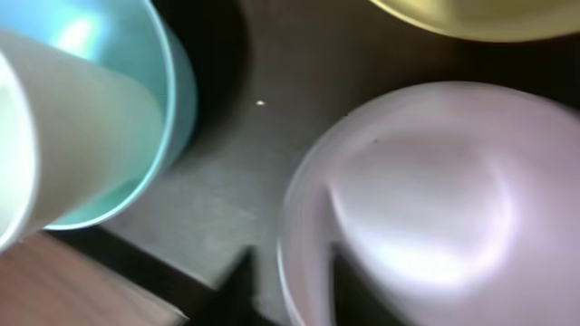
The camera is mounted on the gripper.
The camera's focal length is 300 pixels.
**If the frame stays fixed, which way must the picture move to put the blue bowl at pixel column 113, row 32 in the centre, left or right?**
Right.

**If you covered the half of the photo that doesn't show the part of the blue bowl at pixel column 113, row 32, which half would stay visible, left or right?**
Left.

**If the image is split into two equal columns numbered 0 and 1 from the right, which holds the pale yellow plate at pixel column 492, row 21, column 1 or column 0?**
Column 0.

